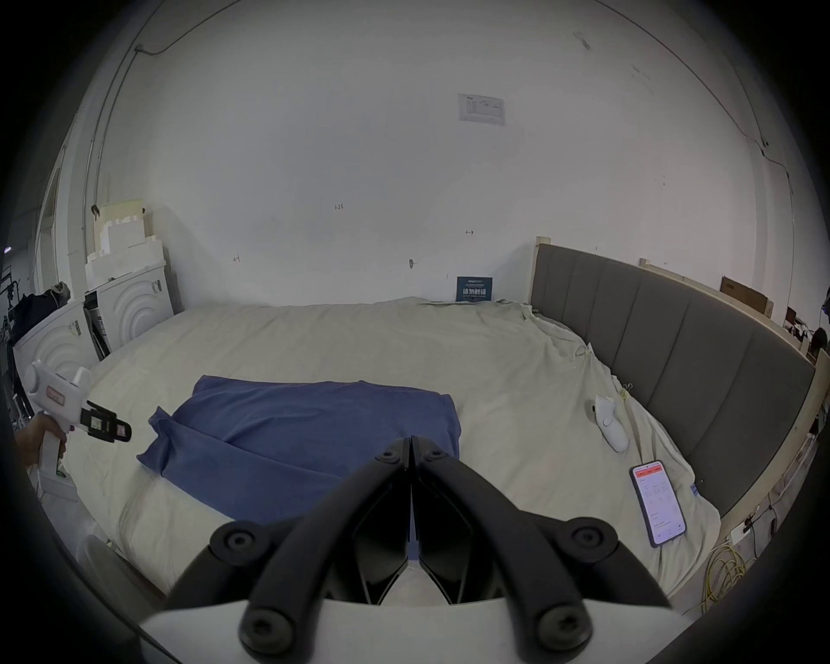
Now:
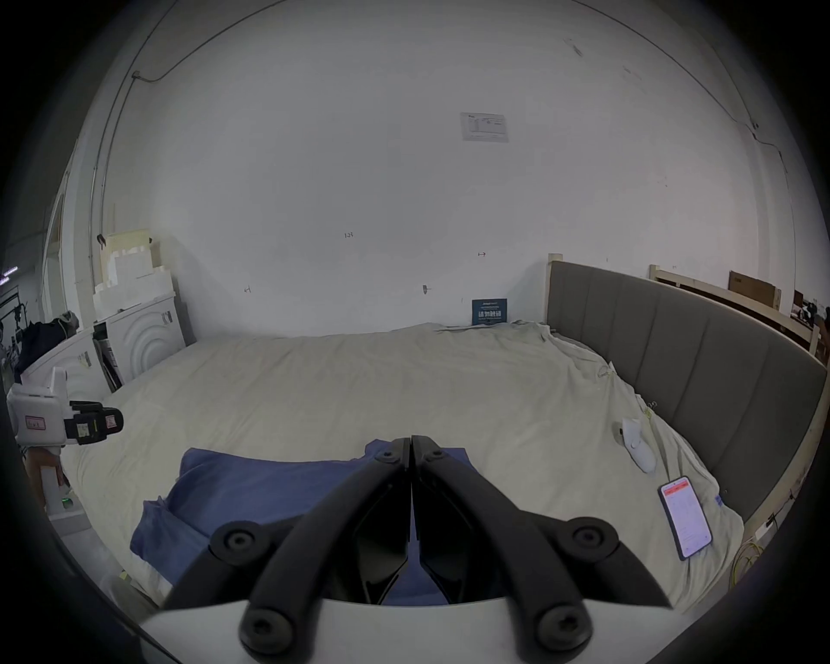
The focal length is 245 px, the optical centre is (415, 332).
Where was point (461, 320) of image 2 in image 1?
[445, 295]
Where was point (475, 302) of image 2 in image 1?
[460, 279]
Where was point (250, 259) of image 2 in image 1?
[241, 228]
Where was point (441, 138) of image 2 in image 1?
[437, 117]
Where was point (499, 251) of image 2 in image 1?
[487, 231]
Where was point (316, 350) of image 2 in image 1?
[300, 318]
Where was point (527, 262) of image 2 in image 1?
[514, 243]
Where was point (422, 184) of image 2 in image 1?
[415, 161]
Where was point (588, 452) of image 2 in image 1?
[558, 426]
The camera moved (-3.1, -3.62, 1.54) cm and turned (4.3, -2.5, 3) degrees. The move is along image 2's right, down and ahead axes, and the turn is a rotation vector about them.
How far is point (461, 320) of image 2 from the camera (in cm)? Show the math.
Match in image 1: (445, 295)
Lens distortion: small
Corrected for the turn = (445, 295) rotated by (-4.3, 2.5, -3) degrees = (454, 312)
Disparity in y = 312 - 320 = -8 px, too small to triangulate
Estimated depth ≈ 118.3 cm
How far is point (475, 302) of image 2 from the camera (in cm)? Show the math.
Match in image 1: (460, 279)
Lens distortion: small
Corrected for the turn = (460, 279) rotated by (-4.3, 2.5, -3) degrees = (468, 295)
Disparity in x = 468 - 475 = -7 px, too small to triangulate
Estimated depth ≈ 115.2 cm
